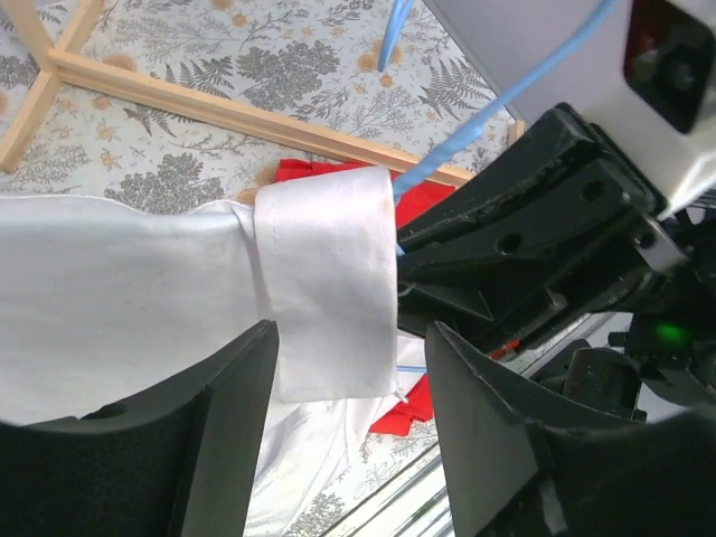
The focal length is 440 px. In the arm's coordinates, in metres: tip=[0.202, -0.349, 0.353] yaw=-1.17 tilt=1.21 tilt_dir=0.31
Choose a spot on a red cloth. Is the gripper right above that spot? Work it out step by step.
Red cloth: pixel (426, 195)
Going straight down, the gripper lands at: (337, 338)
Error right in the picture ≈ 0.173 m
Error up in the picture ≈ 0.244 m
Picture right, in the arm's axes = (cos(yaw), sin(yaw)) = (cos(-1.17), sin(-1.17)) = (0.390, -0.921)
Picture up, in the arm's axes = (-sin(yaw), cos(yaw)) = (0.921, 0.390)
Move = error right × picture right + error up × picture up = 0.173 × (0.390, -0.921) + 0.244 × (0.921, 0.390) = (0.292, -0.064) m
Goal = tip + move = (0.202, -0.349) + (0.292, -0.064) = (0.494, -0.413) m
Distance to move = √(0.292² + (-0.064)²) = 0.299 m
Lined up (within 0.02 m)? 0.299 ≥ 0.02, so no
